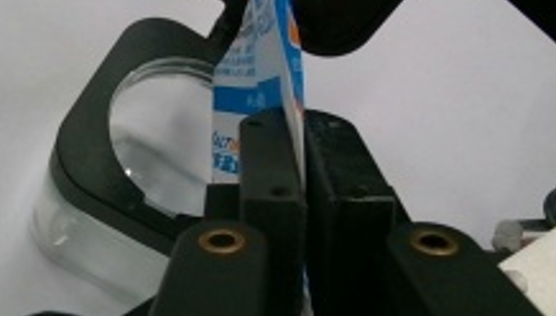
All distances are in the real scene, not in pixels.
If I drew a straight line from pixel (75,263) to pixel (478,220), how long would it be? 23.4 cm
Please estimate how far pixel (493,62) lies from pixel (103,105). 33.4 cm
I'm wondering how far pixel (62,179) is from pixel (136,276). 8.6 cm
